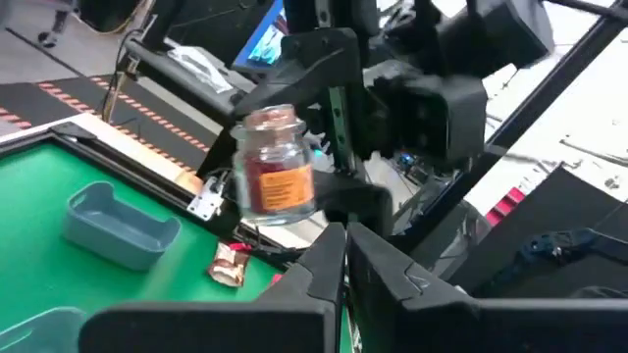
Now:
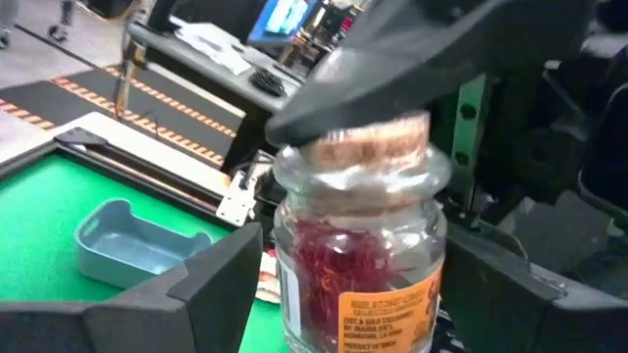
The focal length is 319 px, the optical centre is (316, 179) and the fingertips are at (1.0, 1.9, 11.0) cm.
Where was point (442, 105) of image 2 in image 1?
[328, 111]
